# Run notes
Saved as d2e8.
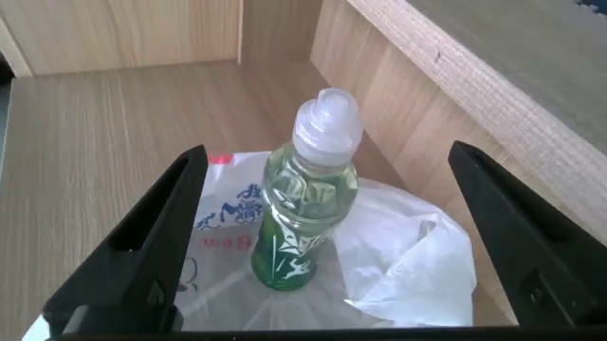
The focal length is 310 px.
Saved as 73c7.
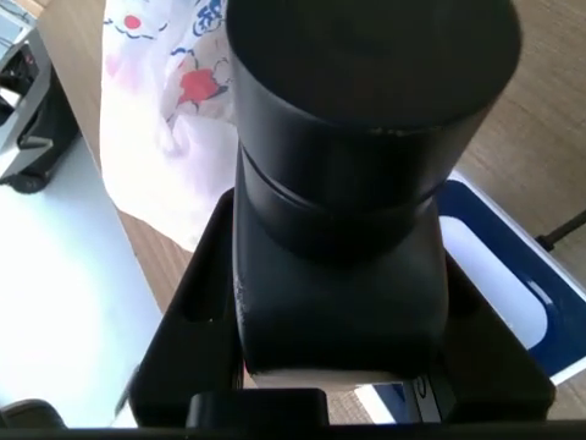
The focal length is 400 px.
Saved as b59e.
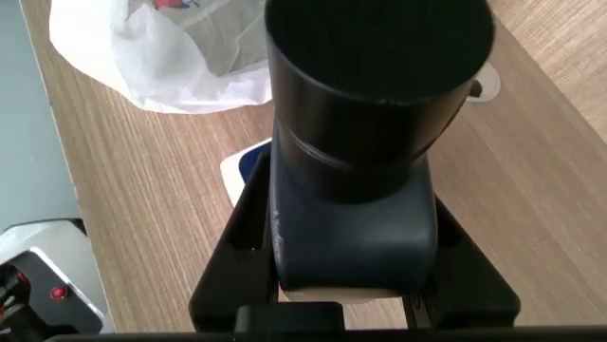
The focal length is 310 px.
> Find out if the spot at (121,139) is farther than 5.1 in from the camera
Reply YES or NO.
YES
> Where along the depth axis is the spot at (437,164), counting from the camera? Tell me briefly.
It's about 11.0 in away.
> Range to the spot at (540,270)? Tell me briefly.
10.0 in or so.
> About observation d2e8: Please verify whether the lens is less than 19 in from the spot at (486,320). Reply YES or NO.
YES
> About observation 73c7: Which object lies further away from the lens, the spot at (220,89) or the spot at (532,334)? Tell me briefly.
The spot at (220,89) sits farther back.
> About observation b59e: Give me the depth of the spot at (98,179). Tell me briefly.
Looks like 11.0 in.
